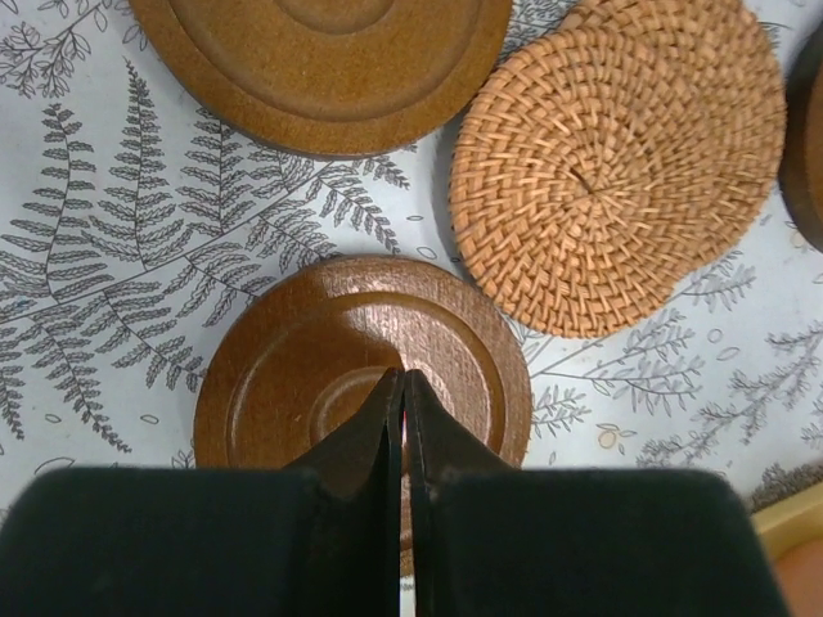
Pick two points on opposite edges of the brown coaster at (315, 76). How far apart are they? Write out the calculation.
Physical span ≈ 8.7 cm
Opposite edges: (178, 77), (485, 77)
Span in the image = 485 - 178 = 307 px
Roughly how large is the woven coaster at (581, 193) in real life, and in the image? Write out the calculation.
Physical span ≈ 9.7 cm
Opposite edges: (540, 329), (624, 36)
Span in the image = √((624 - 540)² + (329 - 36)²) = 305 px
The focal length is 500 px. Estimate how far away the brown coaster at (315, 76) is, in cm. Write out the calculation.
Depth = focal length × physical span / span in the image = 500 × 8.7 / 307 = 14.2 cm
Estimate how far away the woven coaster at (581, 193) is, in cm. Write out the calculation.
Depth = focal length × physical span / span in the image = 500 × 9.7 / 305 = 15.9 cm
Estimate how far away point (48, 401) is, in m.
0.143
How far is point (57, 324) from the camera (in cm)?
14.0
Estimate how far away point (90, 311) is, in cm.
14.2
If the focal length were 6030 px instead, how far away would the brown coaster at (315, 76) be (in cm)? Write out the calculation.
Depth = focal length × physical span / span in the image = 6030 × 8.7 / 307 = 170.9 cm
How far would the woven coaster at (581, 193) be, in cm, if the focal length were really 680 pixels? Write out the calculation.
Depth = focal length × physical span / span in the image = 680 × 9.7 / 305 = 21.6 cm
